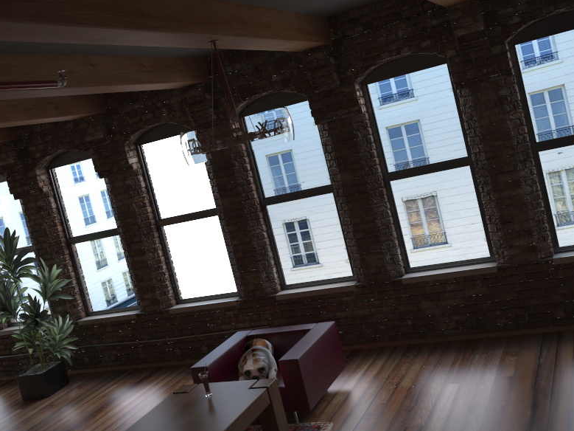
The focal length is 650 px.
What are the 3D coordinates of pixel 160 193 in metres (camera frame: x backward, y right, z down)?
(-7.90, -1.52, -0.27)

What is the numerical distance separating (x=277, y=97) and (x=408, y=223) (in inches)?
76.0

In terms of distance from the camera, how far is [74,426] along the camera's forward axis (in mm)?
6888

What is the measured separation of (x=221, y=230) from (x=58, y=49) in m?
3.19

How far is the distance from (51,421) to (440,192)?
4.76m

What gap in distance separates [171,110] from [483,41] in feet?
11.4

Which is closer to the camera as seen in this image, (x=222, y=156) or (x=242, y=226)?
(x=222, y=156)

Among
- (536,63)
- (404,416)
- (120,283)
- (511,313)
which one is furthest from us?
(120,283)

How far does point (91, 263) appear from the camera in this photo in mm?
8557

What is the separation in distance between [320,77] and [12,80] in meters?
2.84

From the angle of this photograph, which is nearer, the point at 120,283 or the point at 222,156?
the point at 222,156

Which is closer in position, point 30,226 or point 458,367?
point 458,367

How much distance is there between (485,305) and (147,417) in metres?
3.27

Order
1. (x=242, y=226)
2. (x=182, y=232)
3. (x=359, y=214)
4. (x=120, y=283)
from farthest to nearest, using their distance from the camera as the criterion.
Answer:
(x=120, y=283) > (x=182, y=232) > (x=242, y=226) > (x=359, y=214)

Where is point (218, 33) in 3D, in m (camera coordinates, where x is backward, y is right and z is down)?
(-4.42, -0.47, -1.24)

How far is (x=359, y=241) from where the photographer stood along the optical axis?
6715mm

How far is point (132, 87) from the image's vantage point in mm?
6000

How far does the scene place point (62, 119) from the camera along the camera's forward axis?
24.1 ft

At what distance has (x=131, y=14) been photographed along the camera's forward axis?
3613 millimetres

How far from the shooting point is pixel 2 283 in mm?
8386

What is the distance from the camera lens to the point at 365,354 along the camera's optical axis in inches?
266

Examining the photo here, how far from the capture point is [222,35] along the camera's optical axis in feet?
14.6

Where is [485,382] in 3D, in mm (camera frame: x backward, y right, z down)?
(-5405, 1638, 1370)
